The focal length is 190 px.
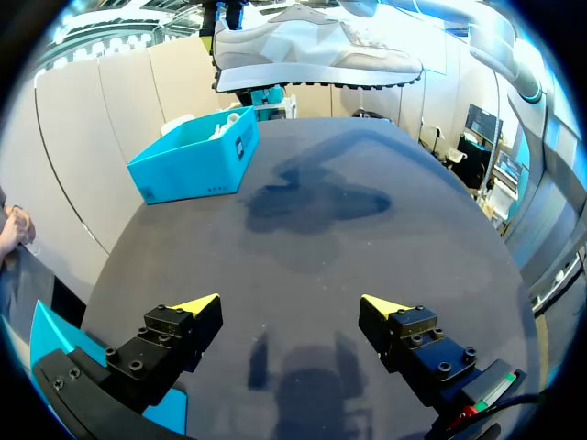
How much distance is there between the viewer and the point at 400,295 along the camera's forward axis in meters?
0.231

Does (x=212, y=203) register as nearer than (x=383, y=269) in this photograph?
No

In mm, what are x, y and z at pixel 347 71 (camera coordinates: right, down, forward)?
(62, -170, 159)

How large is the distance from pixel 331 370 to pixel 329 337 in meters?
0.044

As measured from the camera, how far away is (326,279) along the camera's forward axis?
0.265m

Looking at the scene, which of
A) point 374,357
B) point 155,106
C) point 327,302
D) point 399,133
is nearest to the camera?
point 374,357

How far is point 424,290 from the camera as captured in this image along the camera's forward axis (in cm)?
22.9

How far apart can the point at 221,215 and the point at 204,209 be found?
0.060 m

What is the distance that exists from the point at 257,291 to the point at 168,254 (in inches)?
8.00

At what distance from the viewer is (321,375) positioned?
172mm

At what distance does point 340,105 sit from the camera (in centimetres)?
192.2

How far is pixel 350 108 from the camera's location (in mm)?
1889

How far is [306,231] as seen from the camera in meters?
0.335

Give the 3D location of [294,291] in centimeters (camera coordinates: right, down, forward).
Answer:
(0.5, 9.2, 25.6)

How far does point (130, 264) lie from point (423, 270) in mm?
555

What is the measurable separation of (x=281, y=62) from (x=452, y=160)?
2165 millimetres

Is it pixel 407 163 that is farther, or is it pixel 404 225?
pixel 407 163

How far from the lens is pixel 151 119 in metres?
1.540

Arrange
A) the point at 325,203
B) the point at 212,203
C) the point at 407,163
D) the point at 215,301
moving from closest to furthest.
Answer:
the point at 215,301 → the point at 325,203 → the point at 212,203 → the point at 407,163

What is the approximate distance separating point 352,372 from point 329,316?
0.267 ft

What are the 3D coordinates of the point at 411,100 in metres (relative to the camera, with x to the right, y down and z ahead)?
(1.304, -1.356, 1.487)

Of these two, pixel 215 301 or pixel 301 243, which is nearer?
pixel 215 301

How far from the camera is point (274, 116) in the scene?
176.5cm
